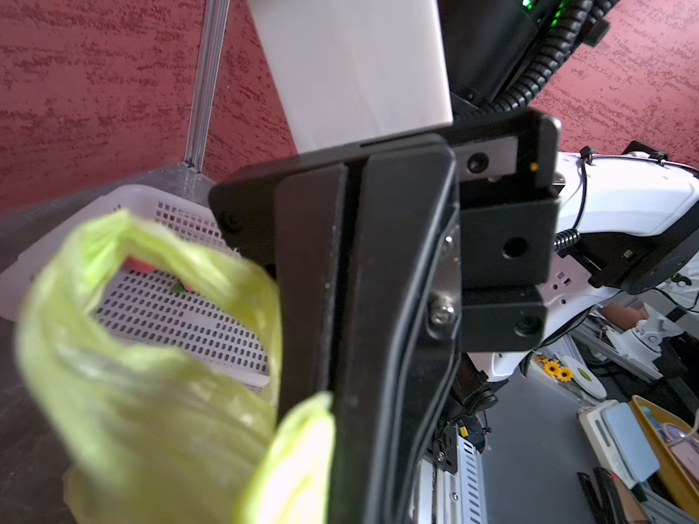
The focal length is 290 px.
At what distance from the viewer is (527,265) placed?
91 millimetres

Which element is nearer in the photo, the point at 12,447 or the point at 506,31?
the point at 506,31

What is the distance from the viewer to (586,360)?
3.602ft

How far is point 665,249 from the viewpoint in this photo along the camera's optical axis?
28.2cm

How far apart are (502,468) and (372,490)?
640 millimetres

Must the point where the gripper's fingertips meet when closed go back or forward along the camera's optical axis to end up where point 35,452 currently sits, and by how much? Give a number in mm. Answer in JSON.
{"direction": "forward", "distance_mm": 186}

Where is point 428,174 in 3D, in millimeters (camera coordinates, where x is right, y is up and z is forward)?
(17, 18, 66)

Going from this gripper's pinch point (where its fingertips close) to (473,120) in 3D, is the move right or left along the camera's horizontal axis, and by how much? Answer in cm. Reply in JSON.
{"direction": "right", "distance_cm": 3.9}

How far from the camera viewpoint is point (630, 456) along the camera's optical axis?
0.64 m

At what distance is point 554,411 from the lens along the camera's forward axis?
0.71 m

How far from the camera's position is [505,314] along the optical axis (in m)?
0.09

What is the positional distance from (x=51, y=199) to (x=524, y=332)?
71.7cm

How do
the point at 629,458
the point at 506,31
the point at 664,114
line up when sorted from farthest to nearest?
the point at 629,458, the point at 664,114, the point at 506,31

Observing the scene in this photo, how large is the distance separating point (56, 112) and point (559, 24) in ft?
2.12

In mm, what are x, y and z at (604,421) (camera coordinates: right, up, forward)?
(554, -324, 662)

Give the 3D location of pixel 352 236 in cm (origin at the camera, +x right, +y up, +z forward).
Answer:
(0.1, 0.5, 6.7)

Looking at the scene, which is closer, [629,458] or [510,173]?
[510,173]

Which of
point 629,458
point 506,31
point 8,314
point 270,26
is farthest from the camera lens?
point 629,458

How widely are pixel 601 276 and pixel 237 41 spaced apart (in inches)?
30.97

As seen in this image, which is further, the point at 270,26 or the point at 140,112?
the point at 140,112

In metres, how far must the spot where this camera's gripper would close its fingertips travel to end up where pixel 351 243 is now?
0.06

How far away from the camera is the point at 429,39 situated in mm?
72

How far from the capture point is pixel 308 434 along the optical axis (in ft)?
0.14

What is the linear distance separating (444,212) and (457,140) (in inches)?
1.27

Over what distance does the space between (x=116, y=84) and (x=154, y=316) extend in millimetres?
407

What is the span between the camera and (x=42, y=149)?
452 millimetres

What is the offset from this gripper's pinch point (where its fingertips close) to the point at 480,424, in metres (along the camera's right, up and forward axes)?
(0.245, -0.232, 0.460)
